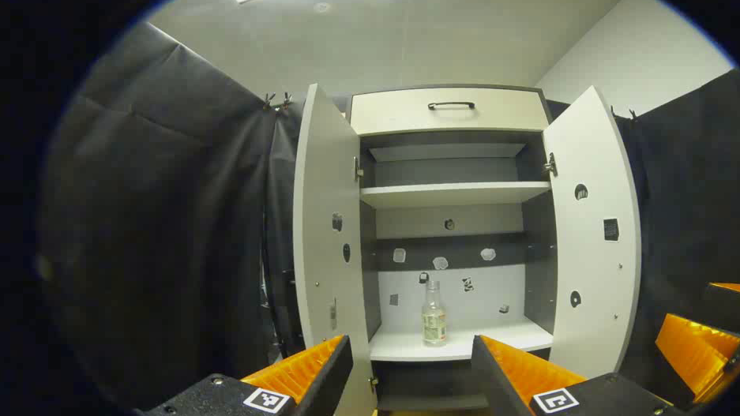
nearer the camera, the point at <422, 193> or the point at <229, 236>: the point at <422, 193>
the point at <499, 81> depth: 216.0 centimeters
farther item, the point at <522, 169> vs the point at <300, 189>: the point at <522, 169>
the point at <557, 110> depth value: 78.9 centimeters
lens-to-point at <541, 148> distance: 52.8 centimeters
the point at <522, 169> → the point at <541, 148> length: 17.3 centimeters
